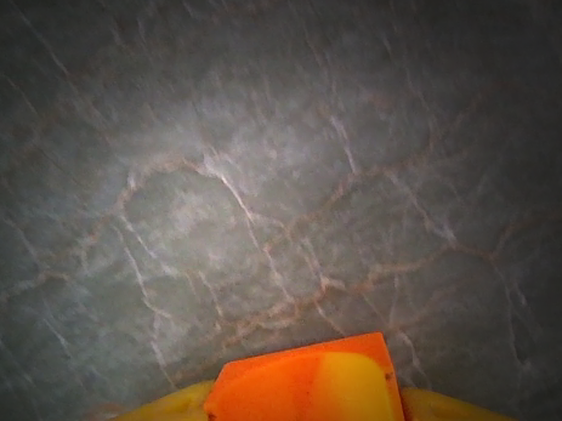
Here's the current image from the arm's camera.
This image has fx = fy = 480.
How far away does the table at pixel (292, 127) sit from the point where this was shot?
Estimated at 0.095 m.

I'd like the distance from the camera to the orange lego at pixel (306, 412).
About 0.083 m.

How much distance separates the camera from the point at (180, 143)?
Maybe 0.097 m.

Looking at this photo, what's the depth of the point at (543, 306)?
Close to 0.089 m.

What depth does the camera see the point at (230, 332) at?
0.097 m, roughly.

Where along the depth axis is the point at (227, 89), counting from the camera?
Close to 0.096 m.

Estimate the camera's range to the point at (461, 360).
0.091 m or so.

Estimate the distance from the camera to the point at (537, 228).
Approximately 0.089 m.

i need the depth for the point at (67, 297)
Its depth is about 0.101 m.

